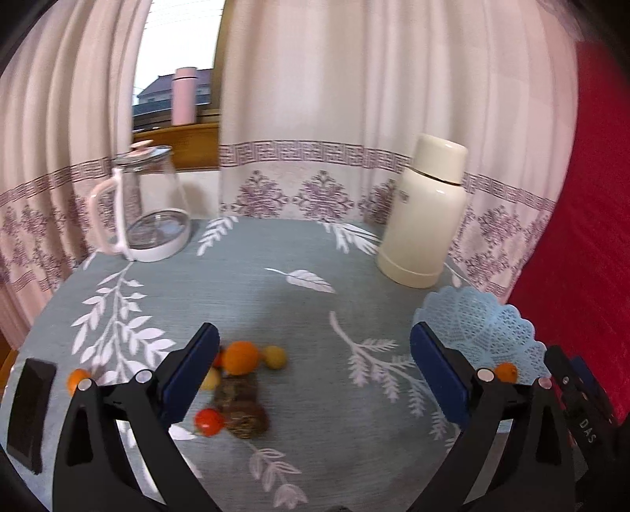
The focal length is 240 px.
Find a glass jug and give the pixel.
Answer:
(146, 205)

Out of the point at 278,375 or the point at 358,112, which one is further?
the point at 358,112

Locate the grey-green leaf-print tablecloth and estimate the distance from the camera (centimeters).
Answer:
(299, 244), 45.1 centimeters

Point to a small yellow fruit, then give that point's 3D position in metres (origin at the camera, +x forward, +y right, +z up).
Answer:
(276, 357), at (0.234, -0.038, -0.101)

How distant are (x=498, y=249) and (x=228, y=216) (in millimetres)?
835

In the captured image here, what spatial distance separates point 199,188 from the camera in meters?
0.559

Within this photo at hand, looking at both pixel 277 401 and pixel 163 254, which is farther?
pixel 163 254

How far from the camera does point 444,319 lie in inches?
11.34

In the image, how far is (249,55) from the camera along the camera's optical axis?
351 millimetres

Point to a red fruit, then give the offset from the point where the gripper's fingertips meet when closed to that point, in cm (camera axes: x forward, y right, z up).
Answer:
(209, 422), offset (2.9, -8.9, -10.6)

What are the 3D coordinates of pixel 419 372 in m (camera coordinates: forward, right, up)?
(0.243, 0.125, -0.134)

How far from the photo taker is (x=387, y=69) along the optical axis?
41.8 centimetres

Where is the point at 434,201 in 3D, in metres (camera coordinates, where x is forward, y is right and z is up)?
(0.317, 0.179, 0.084)

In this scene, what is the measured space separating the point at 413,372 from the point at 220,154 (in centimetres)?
52.1

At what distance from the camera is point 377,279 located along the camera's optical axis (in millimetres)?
394

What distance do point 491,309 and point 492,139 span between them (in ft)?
1.818

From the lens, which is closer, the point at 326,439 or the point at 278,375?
the point at 326,439

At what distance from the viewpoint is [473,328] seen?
286mm

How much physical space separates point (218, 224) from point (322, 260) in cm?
23.8

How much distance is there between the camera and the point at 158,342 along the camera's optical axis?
0.237 m

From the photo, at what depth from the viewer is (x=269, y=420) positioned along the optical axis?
0.188m
